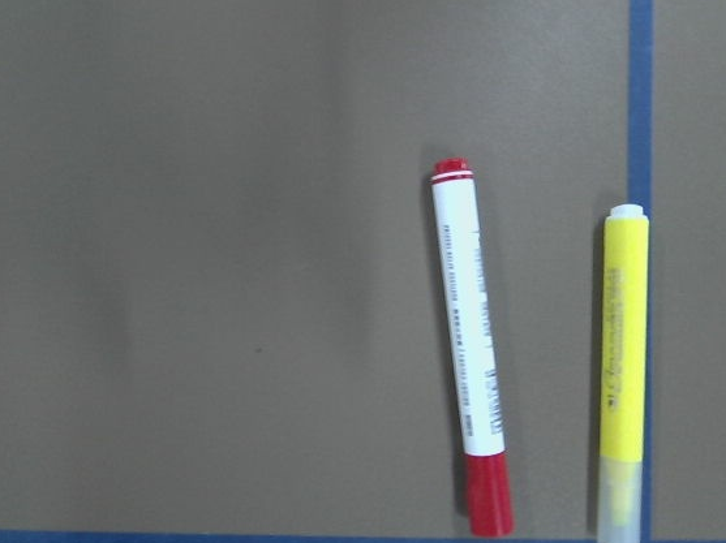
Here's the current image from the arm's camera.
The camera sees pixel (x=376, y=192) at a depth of 245 mm.
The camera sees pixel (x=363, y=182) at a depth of 245 mm.
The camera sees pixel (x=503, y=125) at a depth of 249 mm.
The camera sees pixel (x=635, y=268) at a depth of 238 mm.
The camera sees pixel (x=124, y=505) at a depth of 236 mm.
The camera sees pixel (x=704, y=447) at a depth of 252 mm.
